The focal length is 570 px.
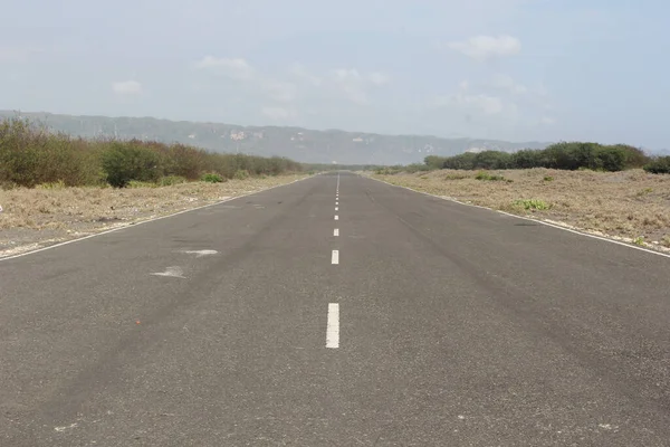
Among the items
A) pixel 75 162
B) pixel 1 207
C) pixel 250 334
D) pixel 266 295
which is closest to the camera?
pixel 250 334

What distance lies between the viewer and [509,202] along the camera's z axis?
94.3ft

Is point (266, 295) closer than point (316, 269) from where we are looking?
Yes

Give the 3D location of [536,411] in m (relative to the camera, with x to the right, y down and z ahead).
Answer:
(1.46, 1.36, 4.16)

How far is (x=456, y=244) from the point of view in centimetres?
1392

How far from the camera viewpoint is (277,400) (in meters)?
4.32

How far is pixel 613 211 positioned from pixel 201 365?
22.7 m

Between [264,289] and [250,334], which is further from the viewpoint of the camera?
[264,289]

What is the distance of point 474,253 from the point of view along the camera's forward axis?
12.4m

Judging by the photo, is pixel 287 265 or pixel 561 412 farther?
pixel 287 265

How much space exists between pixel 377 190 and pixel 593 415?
147ft

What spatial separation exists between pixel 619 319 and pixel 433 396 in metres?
3.57

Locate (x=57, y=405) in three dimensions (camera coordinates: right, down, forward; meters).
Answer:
(-2.03, 1.33, 4.21)

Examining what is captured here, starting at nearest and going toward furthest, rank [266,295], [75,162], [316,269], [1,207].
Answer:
1. [266,295]
2. [316,269]
3. [1,207]
4. [75,162]

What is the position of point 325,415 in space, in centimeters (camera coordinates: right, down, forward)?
(-7, 136, 407)

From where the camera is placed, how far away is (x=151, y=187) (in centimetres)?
4550

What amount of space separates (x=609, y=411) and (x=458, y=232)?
12454 millimetres

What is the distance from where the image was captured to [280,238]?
14.8 metres

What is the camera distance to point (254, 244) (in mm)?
13641

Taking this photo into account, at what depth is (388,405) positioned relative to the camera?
4.25m

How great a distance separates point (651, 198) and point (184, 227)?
94.2 feet

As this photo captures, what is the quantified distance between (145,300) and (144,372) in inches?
113

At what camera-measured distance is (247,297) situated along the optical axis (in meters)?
7.83
